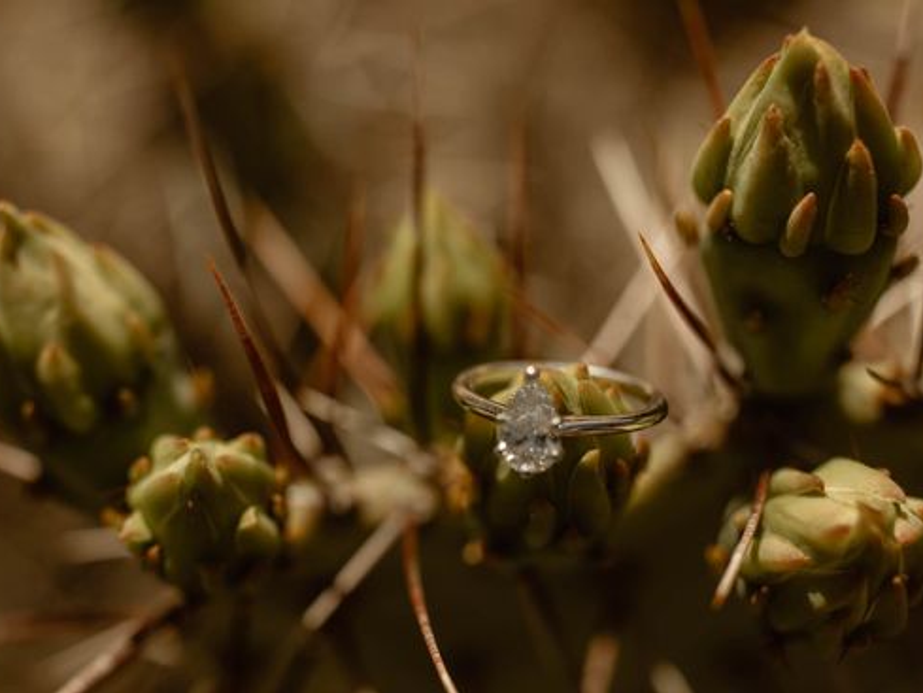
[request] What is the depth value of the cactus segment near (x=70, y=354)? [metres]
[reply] 0.174 metres from the camera.
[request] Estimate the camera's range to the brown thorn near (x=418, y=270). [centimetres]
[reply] I'd estimate 18.5 centimetres.
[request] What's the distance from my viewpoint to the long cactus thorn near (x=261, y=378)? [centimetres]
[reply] Its depth is about 17.1 centimetres.
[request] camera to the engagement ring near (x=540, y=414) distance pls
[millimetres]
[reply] Roughly 155 millimetres.
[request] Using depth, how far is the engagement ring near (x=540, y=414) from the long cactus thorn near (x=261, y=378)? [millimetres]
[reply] Best guess: 30 millimetres.
